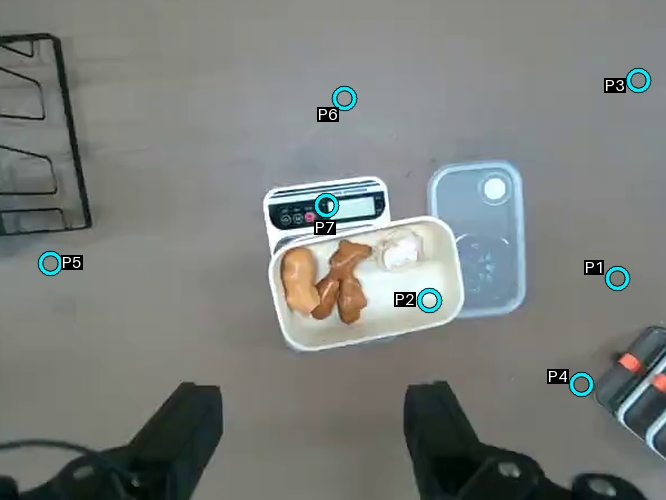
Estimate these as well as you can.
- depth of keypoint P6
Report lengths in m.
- 0.515 m, roughly.
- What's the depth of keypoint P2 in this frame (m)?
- That's 0.497 m.
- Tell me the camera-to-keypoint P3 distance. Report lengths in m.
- Somewhere near 0.502 m.
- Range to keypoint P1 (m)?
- Around 0.536 m.
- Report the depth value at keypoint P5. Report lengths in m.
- Keypoint P5 sits about 0.554 m away.
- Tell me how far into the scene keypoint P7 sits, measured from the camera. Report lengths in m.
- Depth: 0.517 m.
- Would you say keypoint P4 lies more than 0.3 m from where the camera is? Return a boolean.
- true
